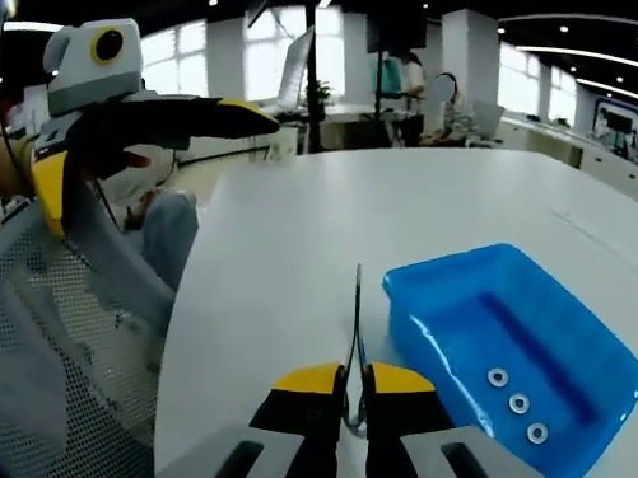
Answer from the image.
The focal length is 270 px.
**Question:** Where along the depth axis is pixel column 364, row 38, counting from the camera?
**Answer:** 353.2 centimetres.

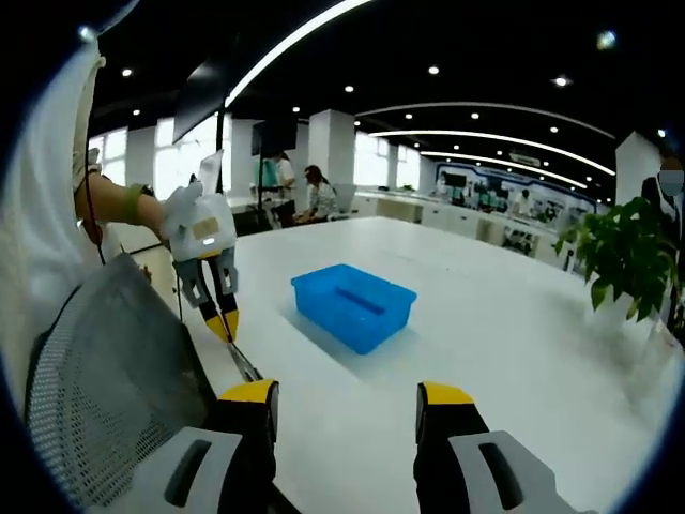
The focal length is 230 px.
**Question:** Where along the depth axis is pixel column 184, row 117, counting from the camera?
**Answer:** 64.2 centimetres.

